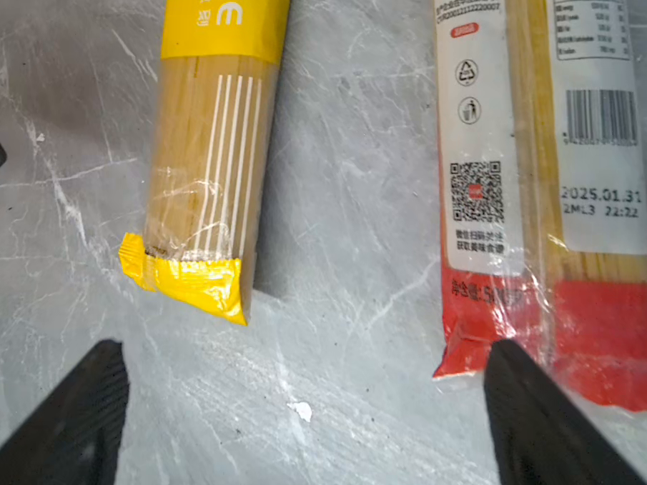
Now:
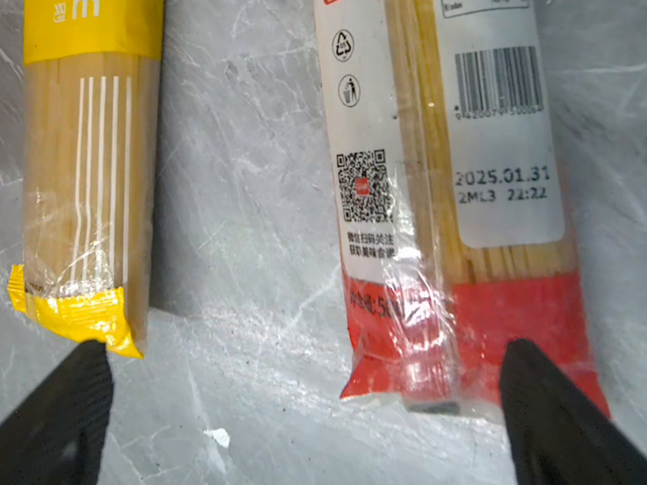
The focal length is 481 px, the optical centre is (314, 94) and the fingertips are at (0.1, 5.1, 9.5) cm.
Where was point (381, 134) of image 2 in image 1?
[498, 148]
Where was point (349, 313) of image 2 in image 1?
[446, 302]
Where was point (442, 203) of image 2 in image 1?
[548, 211]
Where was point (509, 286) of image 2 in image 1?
[602, 287]
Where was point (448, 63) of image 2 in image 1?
[560, 97]
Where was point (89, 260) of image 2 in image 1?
[213, 231]
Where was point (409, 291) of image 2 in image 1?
[514, 282]
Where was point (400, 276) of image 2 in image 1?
[507, 269]
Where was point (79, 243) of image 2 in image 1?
[205, 216]
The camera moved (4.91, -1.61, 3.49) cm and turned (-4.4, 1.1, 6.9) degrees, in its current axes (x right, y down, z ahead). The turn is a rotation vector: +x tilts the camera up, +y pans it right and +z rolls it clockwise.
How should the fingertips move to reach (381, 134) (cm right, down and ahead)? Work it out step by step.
Same point in image 1: (498, 148)
Lens distortion: small
Without the rotation = (498, 148) rotated by (4.4, -1.1, -6.9) degrees = (490, 89)
Shift in x = 490 - 381 = 109 px
Pixels from centre = 490 - 314 = 176 px
Depth = (focal length · move right - pixels from centre · move ahead) / shift = (481 · 4.91 - 176 · 3.49) / 109 = (2361.71 - 614.24) / 109 = 1747.47 / 109 = 16.0 cm
Right of the camera = (x - centre x) · depth / focal length = (381 - 314) · 16.0 / 481 = 2.2 cm
Down from the camera = (y - centre y) · depth / focal length = (134 - 94) · 16.0 / 481 = 1.3 cm
From the fingertips = (right, down, depth) - fingertips = (2.2, 1.3, 16.0) - (0.1, 5.1, 9.5) = (2.1, -3.8, 6.5) cm
Between the fingers? no
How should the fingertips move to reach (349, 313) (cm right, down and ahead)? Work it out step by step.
Same point in image 1: (446, 302)
Lens distortion: small
Without the rotation = (446, 302) rotated by (4.4, -1.1, -6.9) degrees = (454, 243)
Shift in x = 454 - 349 = 105 px
Pixels from centre = 454 - 314 = 140 px
Depth = (focal length · move right - pixels from centre · move ahead) / shift = (481 · 4.91 - 140 · 3.49) / 105 = (2361.71 - 488.6) / 105 = 1873.11 / 105 = 17.8 cm
Right of the camera ≈ 1.3 cm
Down from the camera ≈ 7.6 cm
From the fingertips = (right, down, depth) - fingertips = (1.3, 7.6, 17.8) - (0.1, 5.1, 9.5) = (1.2, 2.5, 8.3) cm
Between the fingers? no
